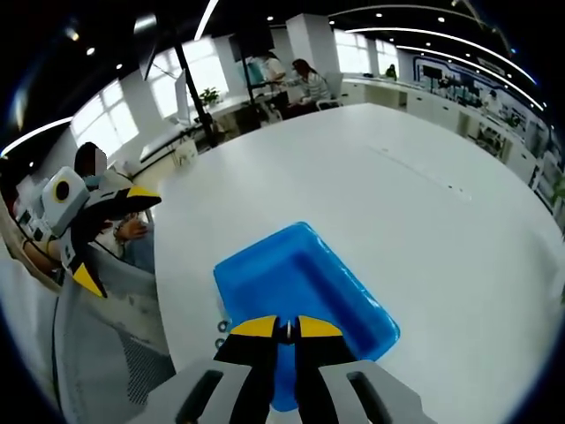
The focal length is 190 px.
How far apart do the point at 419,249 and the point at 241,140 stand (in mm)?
647

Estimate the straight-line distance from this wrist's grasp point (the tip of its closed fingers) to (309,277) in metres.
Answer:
0.101

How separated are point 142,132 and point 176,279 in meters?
4.103

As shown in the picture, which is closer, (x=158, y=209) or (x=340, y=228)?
(x=340, y=228)

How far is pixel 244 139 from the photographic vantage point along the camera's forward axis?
63.3cm

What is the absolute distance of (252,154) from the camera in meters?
0.512

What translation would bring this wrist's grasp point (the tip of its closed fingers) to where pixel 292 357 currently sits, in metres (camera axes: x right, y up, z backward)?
(0.004, -0.075, -0.036)

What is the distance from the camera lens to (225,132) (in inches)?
93.18

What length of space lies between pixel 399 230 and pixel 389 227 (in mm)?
17

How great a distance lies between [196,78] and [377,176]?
4146 millimetres

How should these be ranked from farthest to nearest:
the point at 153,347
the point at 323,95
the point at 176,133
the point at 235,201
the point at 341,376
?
1. the point at 323,95
2. the point at 176,133
3. the point at 235,201
4. the point at 153,347
5. the point at 341,376

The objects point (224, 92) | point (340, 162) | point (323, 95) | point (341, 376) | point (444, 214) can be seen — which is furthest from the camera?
point (224, 92)

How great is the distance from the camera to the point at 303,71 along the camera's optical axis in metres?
1.455

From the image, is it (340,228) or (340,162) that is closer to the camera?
(340,228)

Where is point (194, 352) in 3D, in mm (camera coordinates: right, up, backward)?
(-114, -157, -176)

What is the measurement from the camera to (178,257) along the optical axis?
0.289 m

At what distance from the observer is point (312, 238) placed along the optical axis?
0.673ft

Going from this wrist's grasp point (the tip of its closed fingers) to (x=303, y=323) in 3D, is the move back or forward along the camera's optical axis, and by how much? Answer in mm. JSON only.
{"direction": "back", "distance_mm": 33}

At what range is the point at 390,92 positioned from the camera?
2.231 meters

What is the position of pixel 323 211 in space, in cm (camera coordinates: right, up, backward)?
(6.3, 2.6, -30.2)

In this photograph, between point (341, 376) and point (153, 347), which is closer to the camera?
point (341, 376)

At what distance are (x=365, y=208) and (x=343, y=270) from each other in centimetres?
16.2

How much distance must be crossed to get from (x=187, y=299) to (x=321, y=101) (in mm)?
2109

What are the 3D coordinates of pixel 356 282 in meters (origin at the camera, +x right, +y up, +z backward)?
(0.065, -0.050, -0.157)

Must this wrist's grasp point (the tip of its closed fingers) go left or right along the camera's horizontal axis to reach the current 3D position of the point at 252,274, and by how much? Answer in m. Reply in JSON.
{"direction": "left", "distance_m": 0.045}

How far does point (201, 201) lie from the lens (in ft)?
1.282

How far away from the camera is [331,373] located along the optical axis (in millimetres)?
47
